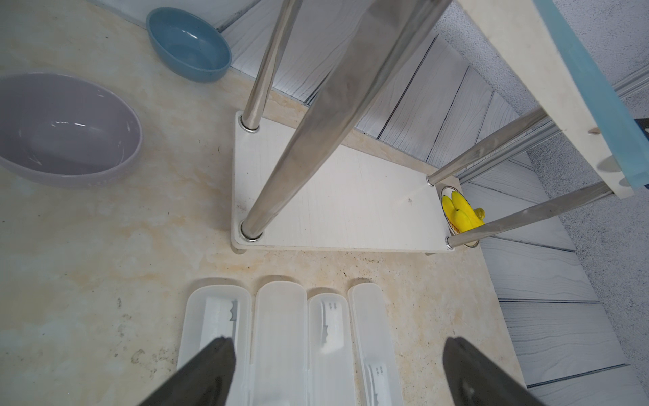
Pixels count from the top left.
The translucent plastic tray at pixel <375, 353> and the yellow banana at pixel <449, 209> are 18 in apart.
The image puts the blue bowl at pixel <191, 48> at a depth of 16 in.
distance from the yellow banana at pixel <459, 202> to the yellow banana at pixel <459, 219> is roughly 2 in
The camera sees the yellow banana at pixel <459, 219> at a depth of 26 in.
